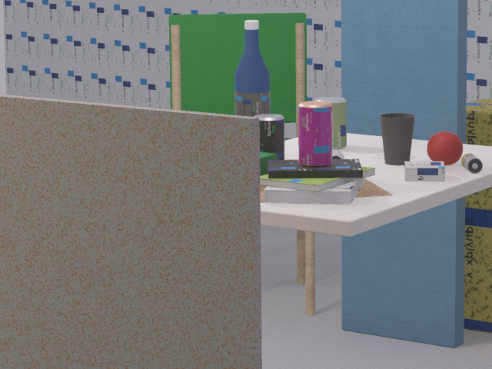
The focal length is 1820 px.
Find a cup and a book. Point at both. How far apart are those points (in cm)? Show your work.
Cup: at (397, 137), depth ≈ 383.6 cm
Book: at (307, 172), depth ≈ 349.5 cm
Offset across the image ≈ 21.6 cm
Depth offset = 383.6 - 349.5 = 34.1 cm
Distance = sqrt(offset across the image^2 + depth offset^2) = sqrt(21.6^2 + 34.1^2) = 40.4 cm
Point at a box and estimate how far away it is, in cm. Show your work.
Pixel: (424, 171)
Edges: (404, 171), (444, 171)
Size in pixels = 444 - 404 = 40 px
Physical size ≈ 8.0 cm
Depth = focal length * physical size / size in pixels = 1820 * 8.0 / 40 = 364.0 cm
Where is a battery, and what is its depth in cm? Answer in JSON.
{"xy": [471, 163], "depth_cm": 374.2}
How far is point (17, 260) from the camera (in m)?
3.32
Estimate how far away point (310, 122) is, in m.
3.51
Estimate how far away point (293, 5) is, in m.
7.57
